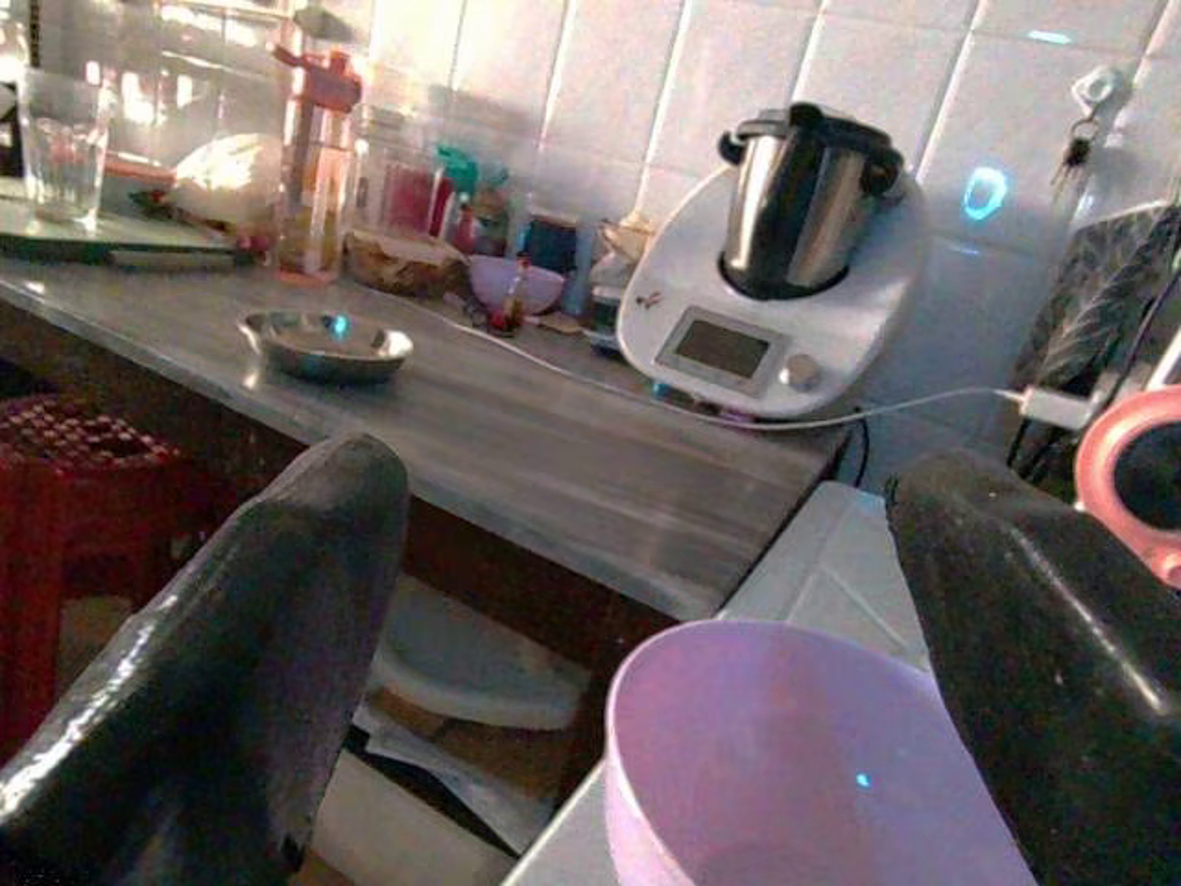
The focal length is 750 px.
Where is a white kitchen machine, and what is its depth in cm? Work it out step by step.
Position in the image: (751, 309)
Edge pixels: (701, 398), (874, 130)
Apparent size = √((874 - 701)² + (398 - 130)²) = 319 px
Actual size ≈ 31.1 cm
Depth = focal length · actual size / apparent size = 750 · 31.1 / 319 = 73.1 cm
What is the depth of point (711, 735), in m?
0.222
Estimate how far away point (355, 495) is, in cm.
8.0
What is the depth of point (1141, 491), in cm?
53.5
